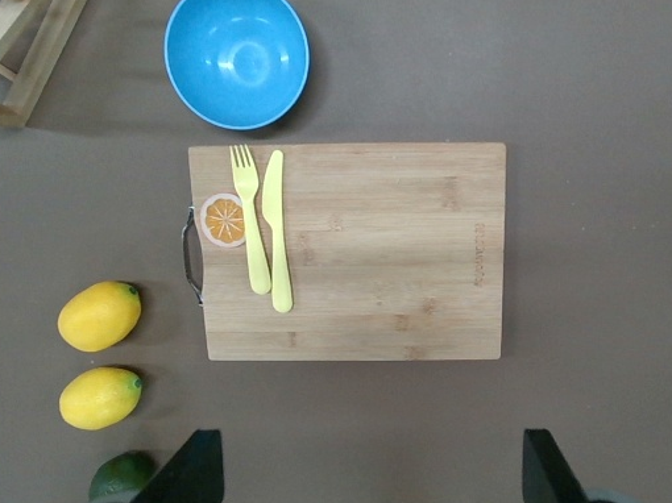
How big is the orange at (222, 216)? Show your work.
True span ~ 5.6 cm
Opposite edges: (222, 194), (222, 246)
Apparent span = 246 - 194 = 52 px
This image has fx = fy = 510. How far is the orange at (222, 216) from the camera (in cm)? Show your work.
Depth = focal length * true span / apparent span = 510 * 5.6 / 52 = 54.9 cm
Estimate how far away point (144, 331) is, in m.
0.578
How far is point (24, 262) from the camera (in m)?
0.563
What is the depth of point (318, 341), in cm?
56.5
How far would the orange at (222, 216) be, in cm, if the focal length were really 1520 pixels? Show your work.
Depth = focal length * true span / apparent span = 1520 * 5.6 / 52 = 163.7 cm
